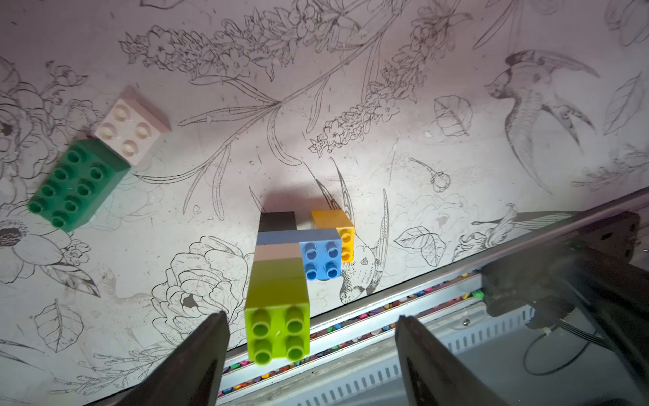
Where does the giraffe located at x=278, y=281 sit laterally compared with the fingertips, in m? Around 0.020 m to the left.
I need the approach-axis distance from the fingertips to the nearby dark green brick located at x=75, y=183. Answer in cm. 9.4 cm forward.
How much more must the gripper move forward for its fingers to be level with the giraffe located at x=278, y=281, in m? About 0.030 m along the axis.
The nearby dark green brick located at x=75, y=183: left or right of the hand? Going by the photo, left.
